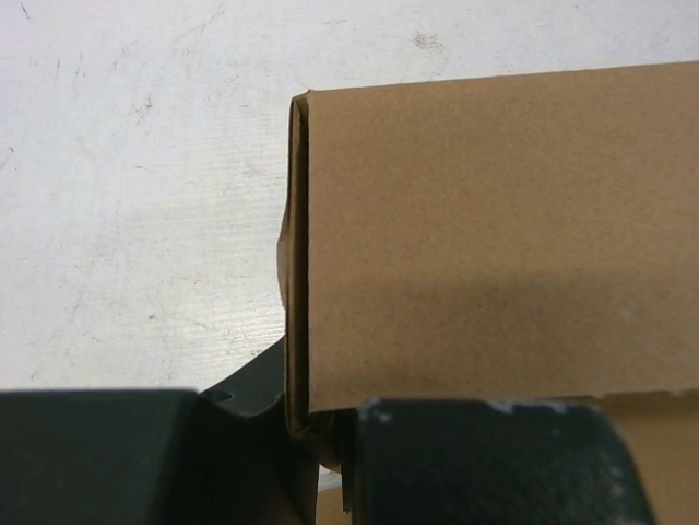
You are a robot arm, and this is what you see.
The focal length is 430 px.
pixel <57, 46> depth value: 305 mm
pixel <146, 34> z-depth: 304 mm
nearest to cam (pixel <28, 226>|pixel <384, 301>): pixel <384, 301>
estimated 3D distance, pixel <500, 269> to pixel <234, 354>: 197 mm
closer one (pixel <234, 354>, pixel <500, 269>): pixel <500, 269>
